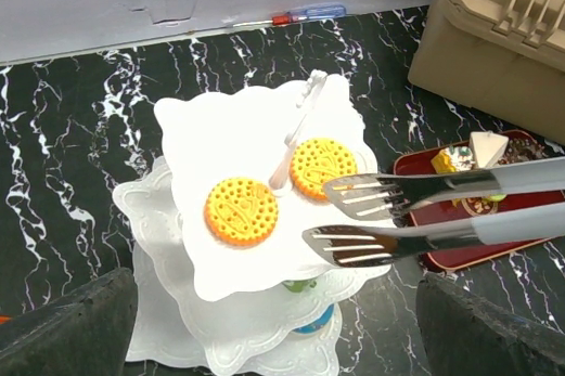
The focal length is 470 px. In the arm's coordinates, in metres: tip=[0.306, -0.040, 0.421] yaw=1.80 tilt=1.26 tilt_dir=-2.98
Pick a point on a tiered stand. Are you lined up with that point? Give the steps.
Tiered stand: at (243, 139)
Going straight down, the gripper lands at: (220, 357)
Offset right in the image ~ 0.002 m
Offset up in the image ~ 0.138 m
Image right, in the arm's axes = (cos(yaw), sin(yaw)) = (cos(1.80), sin(1.80)) = (-0.227, 0.974)
Image up, in the arm's axes = (-sin(yaw), cos(yaw)) = (-0.974, -0.227)
Move = offset right * image right + offset up * image up = 0.002 * (-0.227, 0.974) + 0.138 * (-0.974, -0.227) = (-0.135, -0.029) m
Goal = tip + move = (0.306, -0.040) + (-0.135, -0.029) = (0.171, -0.069) m
Length of the move = sqrt((-0.135)**2 + (-0.029)**2) = 0.138 m
Lined up (within 0.02 m)? 0.138 >= 0.02, so no
